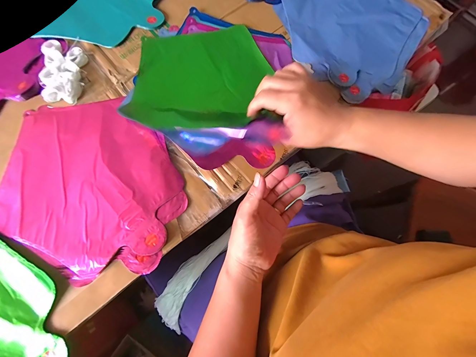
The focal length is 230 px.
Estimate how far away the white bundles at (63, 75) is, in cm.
34.2
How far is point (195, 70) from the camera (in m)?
0.319
